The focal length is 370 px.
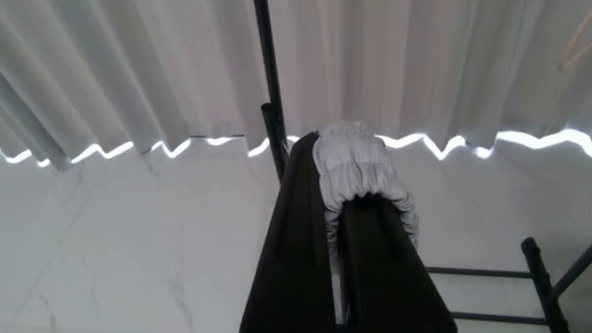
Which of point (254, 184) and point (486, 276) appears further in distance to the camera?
point (254, 184)

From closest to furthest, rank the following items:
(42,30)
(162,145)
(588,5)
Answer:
(588,5) < (42,30) < (162,145)

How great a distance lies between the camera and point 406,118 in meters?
1.500

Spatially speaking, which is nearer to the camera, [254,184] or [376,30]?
[376,30]

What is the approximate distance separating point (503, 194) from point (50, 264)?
1711mm

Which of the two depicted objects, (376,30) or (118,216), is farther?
(118,216)

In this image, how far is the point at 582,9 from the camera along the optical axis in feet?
3.683

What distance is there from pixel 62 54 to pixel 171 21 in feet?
1.518

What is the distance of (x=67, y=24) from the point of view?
4.120ft

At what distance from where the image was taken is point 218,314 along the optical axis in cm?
119.4

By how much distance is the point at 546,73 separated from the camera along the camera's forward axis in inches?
50.96

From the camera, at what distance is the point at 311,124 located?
1.540m

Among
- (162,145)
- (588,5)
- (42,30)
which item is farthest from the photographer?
(162,145)

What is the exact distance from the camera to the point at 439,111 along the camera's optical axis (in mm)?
1434

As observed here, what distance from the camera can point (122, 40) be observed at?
4.277 feet

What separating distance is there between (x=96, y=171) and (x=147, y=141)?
0.263 m

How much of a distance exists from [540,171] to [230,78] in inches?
48.57

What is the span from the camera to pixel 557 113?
1.414 meters

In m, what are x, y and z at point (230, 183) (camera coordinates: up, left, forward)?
(-0.069, 0.269, 1.543)

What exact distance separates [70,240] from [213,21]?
1.009 m

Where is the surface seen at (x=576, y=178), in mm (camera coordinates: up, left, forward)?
(-45, -1051, 1386)

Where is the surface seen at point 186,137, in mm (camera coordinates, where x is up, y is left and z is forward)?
(133, 500, 1688)

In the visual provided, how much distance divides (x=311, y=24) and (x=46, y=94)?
1136 mm
